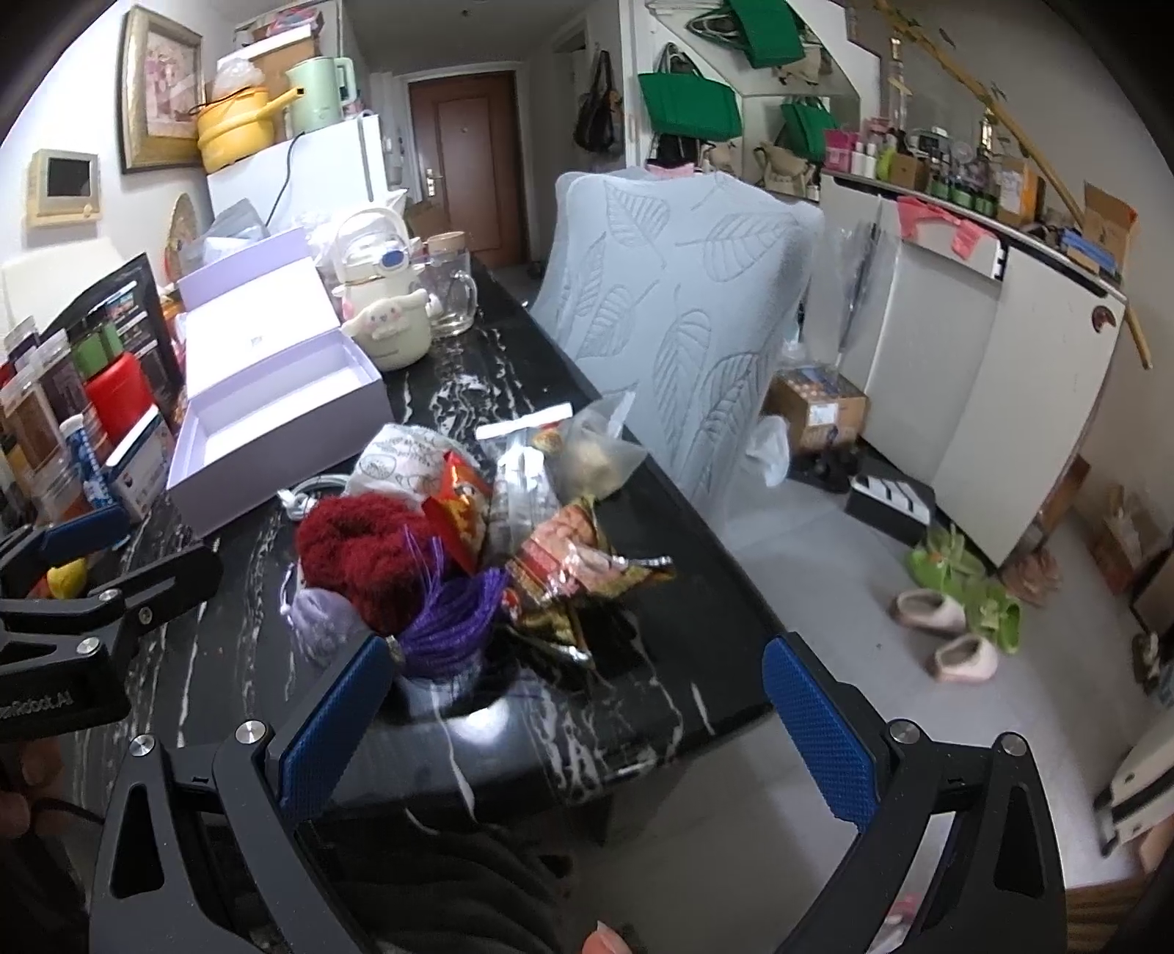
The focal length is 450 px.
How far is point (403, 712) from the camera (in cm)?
19.9
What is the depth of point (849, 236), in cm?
115.7
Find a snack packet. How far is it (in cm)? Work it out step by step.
Position in the image: (458, 511)
Edges: (422, 504), (487, 520)
Span in the image = √((487 − 422)² + (520 − 504)²) = 67 px
Actual span ≈ 3.8 cm
Depth = focal length × actual span / span in the image = 450 × 3.8 / 67 = 25.5 cm
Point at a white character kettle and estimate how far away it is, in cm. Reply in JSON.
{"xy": [385, 303], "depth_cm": 41.5}
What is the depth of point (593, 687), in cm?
21.0
